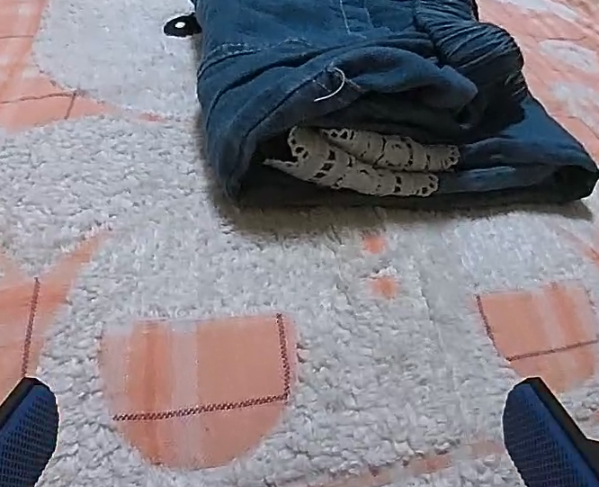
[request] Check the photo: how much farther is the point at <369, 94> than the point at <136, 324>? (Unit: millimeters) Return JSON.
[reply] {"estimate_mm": 42}
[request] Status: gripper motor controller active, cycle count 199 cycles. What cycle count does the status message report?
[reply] The status message reports a cycle count of 199 cycles.
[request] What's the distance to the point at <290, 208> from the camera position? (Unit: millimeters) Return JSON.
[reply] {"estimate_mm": 207}
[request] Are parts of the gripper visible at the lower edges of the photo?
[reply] Yes, two gripper tips are visible in the lower corners.
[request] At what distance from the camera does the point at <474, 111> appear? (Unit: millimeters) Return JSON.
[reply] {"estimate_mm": 235}
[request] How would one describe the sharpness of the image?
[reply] Somewhat soft and grainy
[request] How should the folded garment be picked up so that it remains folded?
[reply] It should be grasped firmly through all of its layers and lifted slowly while being kept level.
